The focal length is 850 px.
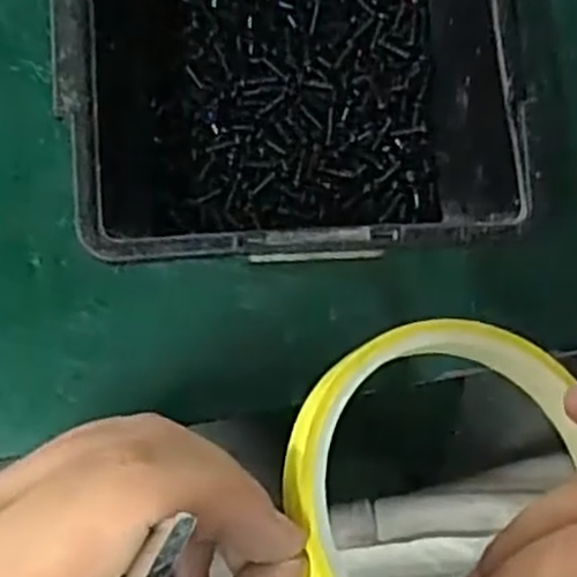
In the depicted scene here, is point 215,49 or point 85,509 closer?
point 85,509

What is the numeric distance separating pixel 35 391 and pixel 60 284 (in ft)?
0.11

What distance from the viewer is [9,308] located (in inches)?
10.52

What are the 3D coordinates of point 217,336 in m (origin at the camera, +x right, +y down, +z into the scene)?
(-0.022, 0.015, 0.269)

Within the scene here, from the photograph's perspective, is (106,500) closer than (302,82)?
Yes

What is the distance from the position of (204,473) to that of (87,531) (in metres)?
0.03

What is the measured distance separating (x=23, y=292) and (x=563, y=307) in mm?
175

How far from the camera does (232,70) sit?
274mm

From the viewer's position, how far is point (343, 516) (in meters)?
0.39

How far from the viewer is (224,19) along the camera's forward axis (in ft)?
0.90

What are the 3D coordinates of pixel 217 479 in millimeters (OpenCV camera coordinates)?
(-14, 38, 165)

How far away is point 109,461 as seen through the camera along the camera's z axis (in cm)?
16.2

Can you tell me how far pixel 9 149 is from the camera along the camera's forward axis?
27.8 cm

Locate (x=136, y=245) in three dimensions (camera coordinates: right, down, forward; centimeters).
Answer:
(-3.7, -1.0, 20.9)

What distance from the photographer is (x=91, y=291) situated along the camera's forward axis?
0.27m

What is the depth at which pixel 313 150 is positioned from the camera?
27.0cm

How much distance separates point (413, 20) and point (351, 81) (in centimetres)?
3.0

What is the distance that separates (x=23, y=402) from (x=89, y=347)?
0.086 feet

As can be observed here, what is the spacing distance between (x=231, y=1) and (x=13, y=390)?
5.53 inches

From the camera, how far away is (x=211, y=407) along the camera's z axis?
0.27 meters
